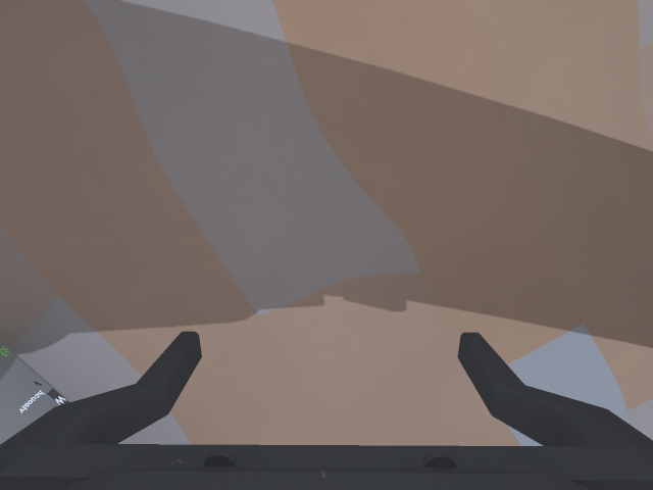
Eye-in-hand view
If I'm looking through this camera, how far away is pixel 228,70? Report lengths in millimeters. 102 millimeters
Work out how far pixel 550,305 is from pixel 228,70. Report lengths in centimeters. 14 centimeters
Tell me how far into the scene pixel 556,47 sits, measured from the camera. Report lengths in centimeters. 11 centimeters
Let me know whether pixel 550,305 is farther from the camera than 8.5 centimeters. yes
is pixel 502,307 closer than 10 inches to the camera yes
